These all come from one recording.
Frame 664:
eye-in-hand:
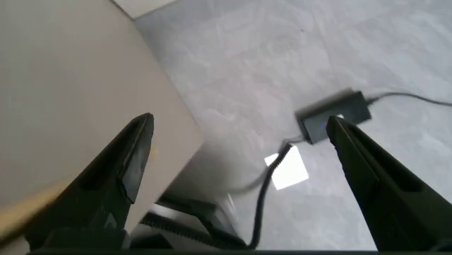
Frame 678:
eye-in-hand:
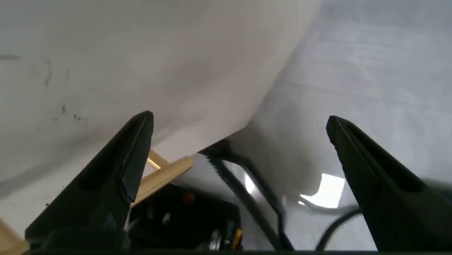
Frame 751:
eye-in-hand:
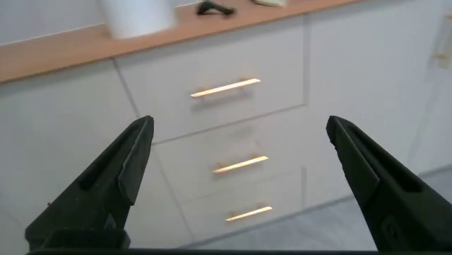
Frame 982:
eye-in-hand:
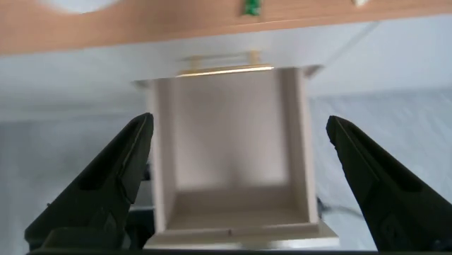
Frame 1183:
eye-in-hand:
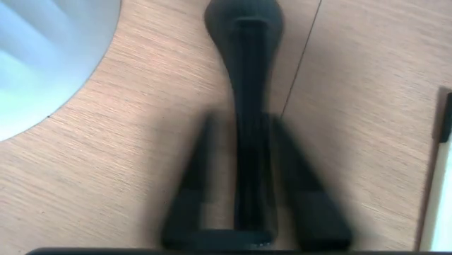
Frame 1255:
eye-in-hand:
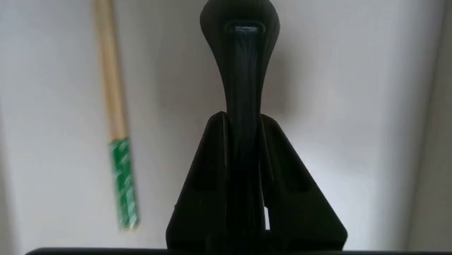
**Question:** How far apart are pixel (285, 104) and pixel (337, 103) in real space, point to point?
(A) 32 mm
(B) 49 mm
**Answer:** (A)

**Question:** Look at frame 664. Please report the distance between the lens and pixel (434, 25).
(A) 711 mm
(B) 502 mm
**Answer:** (A)

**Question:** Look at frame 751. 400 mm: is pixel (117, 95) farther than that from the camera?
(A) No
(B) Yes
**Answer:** (B)

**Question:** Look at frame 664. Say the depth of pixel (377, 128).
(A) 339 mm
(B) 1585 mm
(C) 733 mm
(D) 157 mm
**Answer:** (C)

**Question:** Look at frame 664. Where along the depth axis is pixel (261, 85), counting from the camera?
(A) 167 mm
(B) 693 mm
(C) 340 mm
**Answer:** (B)

